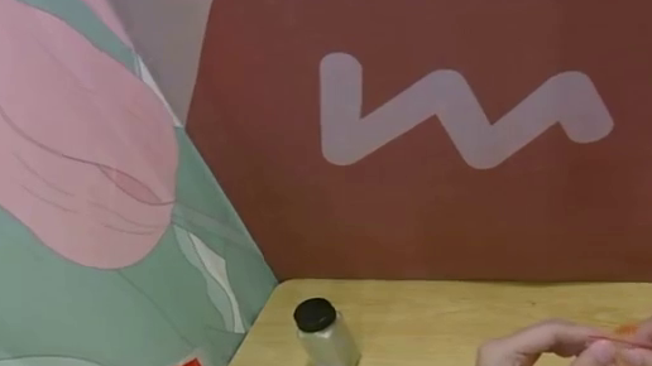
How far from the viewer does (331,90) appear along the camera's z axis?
61.0cm

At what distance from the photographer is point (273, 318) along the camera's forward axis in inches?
30.87

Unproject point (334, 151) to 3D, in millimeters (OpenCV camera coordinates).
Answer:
(11, -36, 651)

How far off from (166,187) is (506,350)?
0.43 metres

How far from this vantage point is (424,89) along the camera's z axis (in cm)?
57.2

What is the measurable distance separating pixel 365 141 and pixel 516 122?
6.08 inches

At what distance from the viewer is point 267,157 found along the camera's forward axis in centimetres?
69.9

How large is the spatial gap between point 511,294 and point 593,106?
28.4cm

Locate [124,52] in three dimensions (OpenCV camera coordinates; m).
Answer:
(-0.189, -0.135, 0.647)

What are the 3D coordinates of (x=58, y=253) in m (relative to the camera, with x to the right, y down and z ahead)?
(-0.223, 0.069, 0.542)

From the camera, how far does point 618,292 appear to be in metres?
0.65

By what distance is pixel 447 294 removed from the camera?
2.401 feet

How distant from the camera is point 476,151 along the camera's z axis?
59.2cm

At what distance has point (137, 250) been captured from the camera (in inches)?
24.14

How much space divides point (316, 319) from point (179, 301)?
0.16m

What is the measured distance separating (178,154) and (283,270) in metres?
0.24

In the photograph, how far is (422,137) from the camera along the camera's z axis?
0.60m

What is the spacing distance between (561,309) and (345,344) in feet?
0.83
